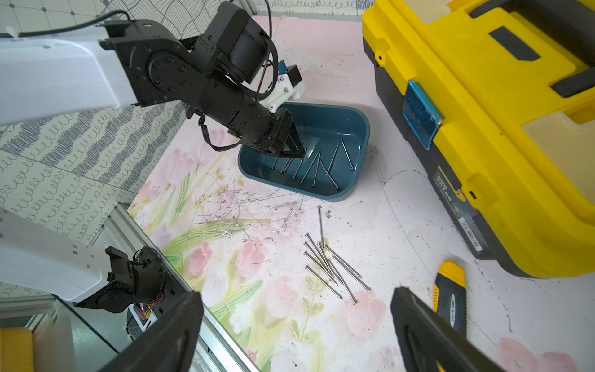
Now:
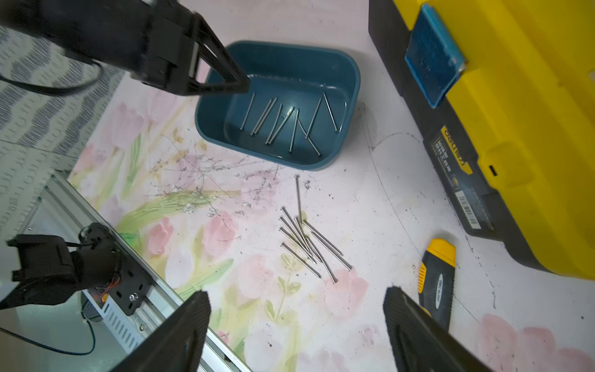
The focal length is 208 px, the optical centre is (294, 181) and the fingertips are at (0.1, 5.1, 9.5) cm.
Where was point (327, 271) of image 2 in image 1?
[347, 292]
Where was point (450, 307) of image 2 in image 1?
[465, 327]
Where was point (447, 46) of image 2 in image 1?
[428, 107]
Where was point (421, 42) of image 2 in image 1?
[412, 104]
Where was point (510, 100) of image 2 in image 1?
[473, 144]
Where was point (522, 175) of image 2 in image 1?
[491, 197]
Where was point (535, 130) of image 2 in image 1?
[491, 164]
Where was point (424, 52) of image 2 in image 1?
[414, 110]
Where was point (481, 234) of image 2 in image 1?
[485, 256]
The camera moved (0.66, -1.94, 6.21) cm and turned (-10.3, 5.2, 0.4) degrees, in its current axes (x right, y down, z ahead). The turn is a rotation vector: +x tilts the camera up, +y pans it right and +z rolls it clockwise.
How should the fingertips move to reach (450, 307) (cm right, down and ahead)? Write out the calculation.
Match in image 1: (465, 327)
Lens distortion: small
Corrected for the turn = (465, 327) rotated by (10.3, -5.2, -0.4) degrees = (422, 269)
Disparity in y = 269 − 307 = -38 px
Pixels from centre = 269 − 181 = 88 px
Depth = (focal length × move down − pixels from centre × move ahead) / disparity = (208 × (-1.94) − 88 × 6.21) / (-38) = (-403.52 − 546.48) / (-38) = -950 / (-38) = 25.0 cm
Right of the camera ≈ 18.7 cm
Down from the camera ≈ 14.1 cm
Offset = (right, down, depth) − fingertips = (18.7, 14.1, 25.0) − (0.1, 5.1, 9.5) = (18.6, 9.0, 15.5) cm
Between the fingers? no
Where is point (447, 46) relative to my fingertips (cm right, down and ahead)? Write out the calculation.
Match in image 1: (428, 107)
Lens distortion: small
Corrected for the turn = (428, 107) rotated by (10.3, -5.2, -0.4) degrees = (412, 66)
Disparity in x = 412 − 447 = -35 px
Pixels from centre = 412 − 294 = 118 px
Depth = (focal length × move right − pixels from centre × move ahead) / disparity = (208 × 0.66 − 118 × 6.21) / (-35) = (137.28 − 732.78) / (-35) = -595.5 / (-35) = 17.0 cm
Right of the camera ≈ 12.5 cm
Down from the camera ≈ -10.3 cm
Offset = (right, down, depth) − fingertips = (12.5, -10.3, 17.0) − (0.1, 5.1, 9.5) = (12.4, -15.4, 7.5) cm
Between the fingers? no
